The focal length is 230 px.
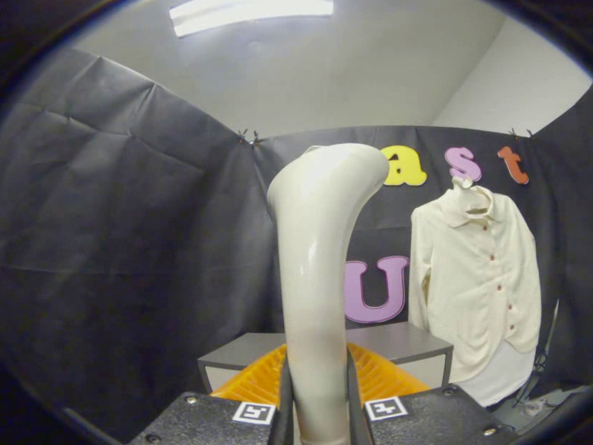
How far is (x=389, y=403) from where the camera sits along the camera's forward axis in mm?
53

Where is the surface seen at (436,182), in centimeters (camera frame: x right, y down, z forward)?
(62.8, -22.5, 91.2)

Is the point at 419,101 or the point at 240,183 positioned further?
the point at 419,101

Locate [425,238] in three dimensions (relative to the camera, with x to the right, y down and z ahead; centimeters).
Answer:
(33.5, 4.1, 54.3)

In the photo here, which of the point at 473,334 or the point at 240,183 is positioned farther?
the point at 240,183

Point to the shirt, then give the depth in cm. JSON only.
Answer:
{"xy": [475, 284], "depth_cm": 45.3}

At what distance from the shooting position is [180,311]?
52.6 cm

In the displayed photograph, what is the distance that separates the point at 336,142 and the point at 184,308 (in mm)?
1026

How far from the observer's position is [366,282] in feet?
2.736

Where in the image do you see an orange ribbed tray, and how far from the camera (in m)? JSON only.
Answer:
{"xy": [386, 377], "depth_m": 0.079}

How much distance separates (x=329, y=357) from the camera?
96mm

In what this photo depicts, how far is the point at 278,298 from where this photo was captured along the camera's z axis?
0.833 meters

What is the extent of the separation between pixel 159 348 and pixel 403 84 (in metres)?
2.973

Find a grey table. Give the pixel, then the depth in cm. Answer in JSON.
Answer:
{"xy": [407, 344], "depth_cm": 37.7}

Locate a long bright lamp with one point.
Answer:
(254,6)

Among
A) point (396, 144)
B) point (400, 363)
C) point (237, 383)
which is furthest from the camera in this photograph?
point (396, 144)

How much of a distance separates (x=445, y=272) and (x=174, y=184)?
793mm

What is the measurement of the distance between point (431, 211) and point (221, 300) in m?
0.688

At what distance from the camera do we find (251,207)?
0.931m

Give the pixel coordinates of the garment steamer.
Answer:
[315, 284]

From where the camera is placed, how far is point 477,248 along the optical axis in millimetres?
490

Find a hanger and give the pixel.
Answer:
(464, 184)

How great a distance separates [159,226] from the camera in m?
0.548
